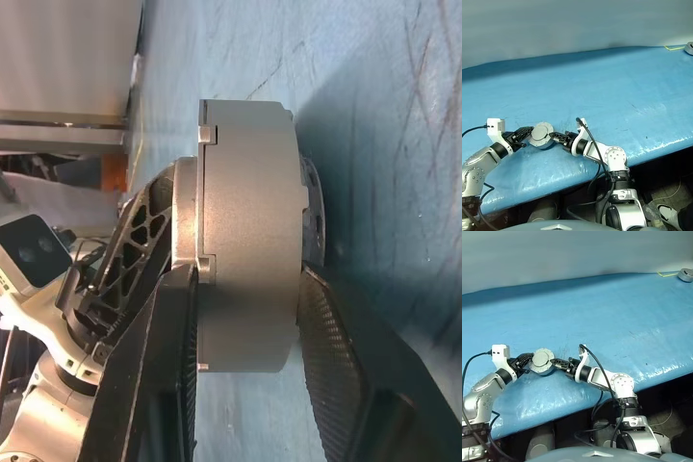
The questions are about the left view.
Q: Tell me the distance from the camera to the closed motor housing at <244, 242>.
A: about 9.2 cm
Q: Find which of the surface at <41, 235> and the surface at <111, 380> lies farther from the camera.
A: the surface at <41, 235>
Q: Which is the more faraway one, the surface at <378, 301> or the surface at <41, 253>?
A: the surface at <41, 253>
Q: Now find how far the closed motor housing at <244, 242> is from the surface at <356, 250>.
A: about 4.6 cm
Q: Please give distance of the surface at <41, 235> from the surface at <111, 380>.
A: about 18.8 cm
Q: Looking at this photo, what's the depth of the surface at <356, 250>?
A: about 12.0 cm
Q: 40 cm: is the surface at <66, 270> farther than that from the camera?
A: no
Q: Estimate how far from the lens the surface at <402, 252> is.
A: about 10.3 cm
